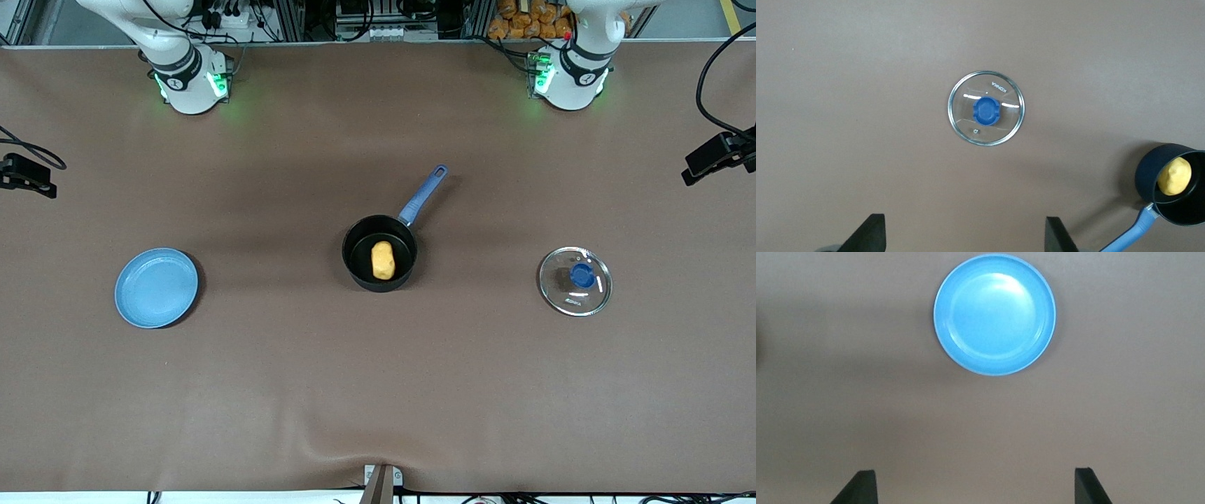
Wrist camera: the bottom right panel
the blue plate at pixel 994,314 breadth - 20 cm
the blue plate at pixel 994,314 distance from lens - 56 cm
